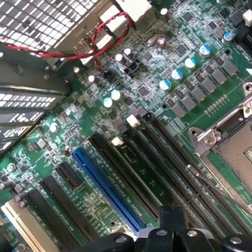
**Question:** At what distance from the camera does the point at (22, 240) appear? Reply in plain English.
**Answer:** 243 mm.

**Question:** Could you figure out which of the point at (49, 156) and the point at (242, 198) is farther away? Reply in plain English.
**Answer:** I think the point at (49, 156).

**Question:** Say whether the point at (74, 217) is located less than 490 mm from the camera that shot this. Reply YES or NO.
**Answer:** YES

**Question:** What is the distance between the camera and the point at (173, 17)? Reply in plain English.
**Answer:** Roughly 198 mm.

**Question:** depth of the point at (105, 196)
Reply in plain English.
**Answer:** The camera is 214 mm from the point at (105, 196).

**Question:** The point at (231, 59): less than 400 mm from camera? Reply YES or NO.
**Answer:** YES

